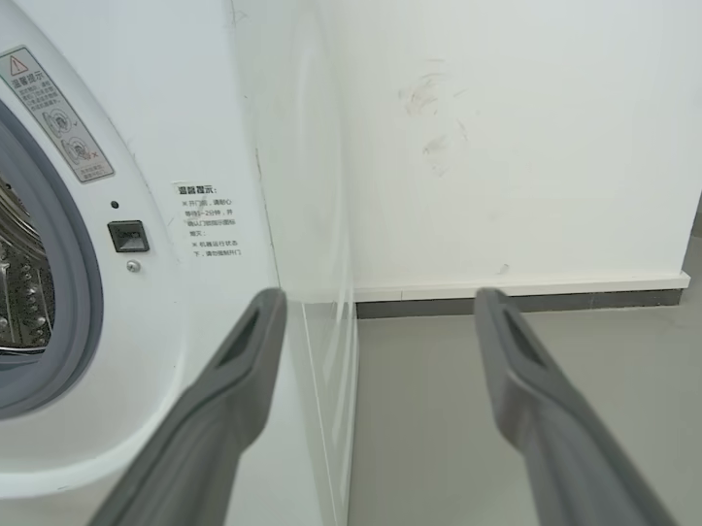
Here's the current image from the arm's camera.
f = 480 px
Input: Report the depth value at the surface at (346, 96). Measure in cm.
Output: 84.4 cm
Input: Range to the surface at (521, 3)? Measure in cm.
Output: 74.5 cm
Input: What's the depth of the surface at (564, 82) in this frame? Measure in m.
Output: 0.790 m
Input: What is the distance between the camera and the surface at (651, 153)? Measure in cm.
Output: 82.4 cm
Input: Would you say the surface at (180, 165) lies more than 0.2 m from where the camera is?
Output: Yes
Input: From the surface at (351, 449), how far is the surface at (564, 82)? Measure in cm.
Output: 69.0 cm
